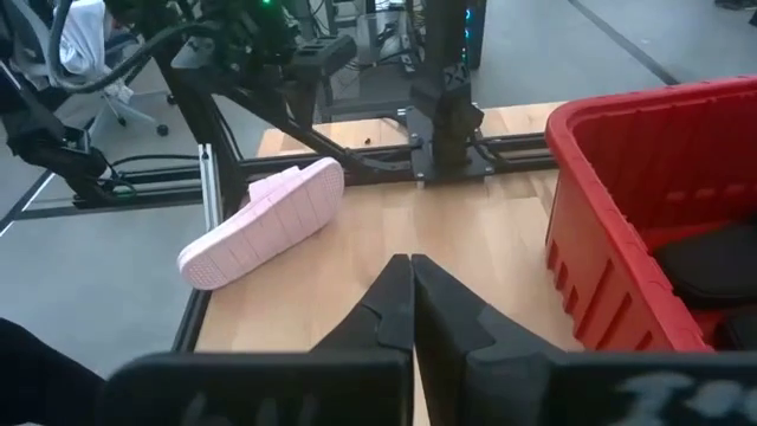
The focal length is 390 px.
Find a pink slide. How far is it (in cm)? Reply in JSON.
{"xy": [290, 208], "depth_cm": 51.6}
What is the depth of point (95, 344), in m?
1.431
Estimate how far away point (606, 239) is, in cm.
28.9
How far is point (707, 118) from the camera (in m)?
0.390
